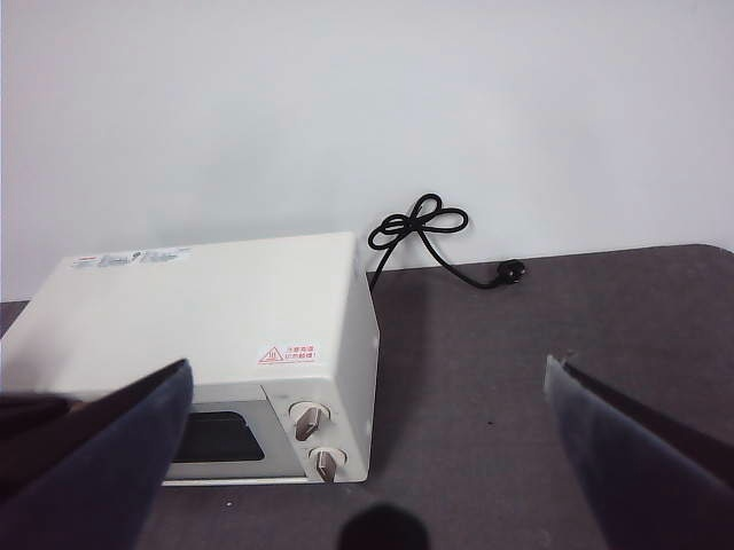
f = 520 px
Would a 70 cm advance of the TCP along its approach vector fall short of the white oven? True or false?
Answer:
False.
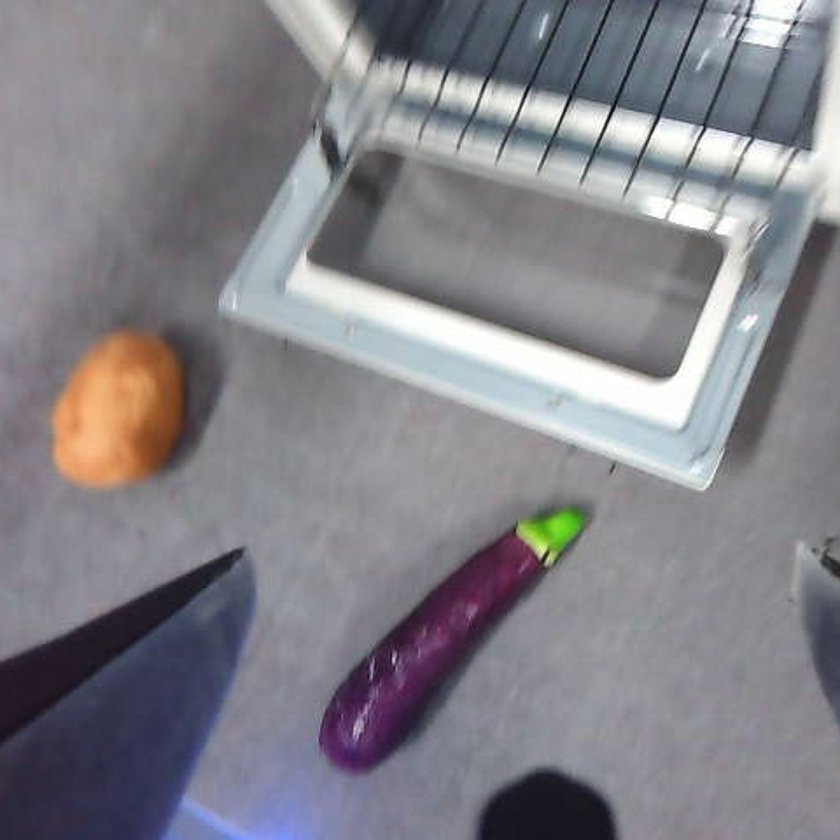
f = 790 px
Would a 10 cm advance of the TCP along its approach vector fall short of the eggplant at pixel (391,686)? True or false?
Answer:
True.
